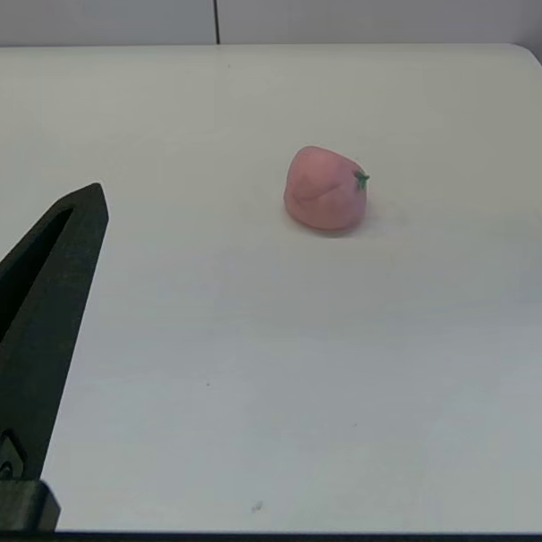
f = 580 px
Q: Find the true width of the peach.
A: 55 millimetres.
